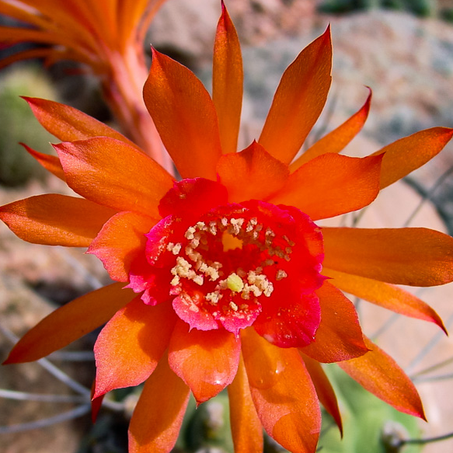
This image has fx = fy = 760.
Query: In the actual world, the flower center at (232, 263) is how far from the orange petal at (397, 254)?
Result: 2.9 centimeters
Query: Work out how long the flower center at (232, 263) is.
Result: 2.8 centimeters
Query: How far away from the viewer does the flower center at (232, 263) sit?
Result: 13.1 centimeters
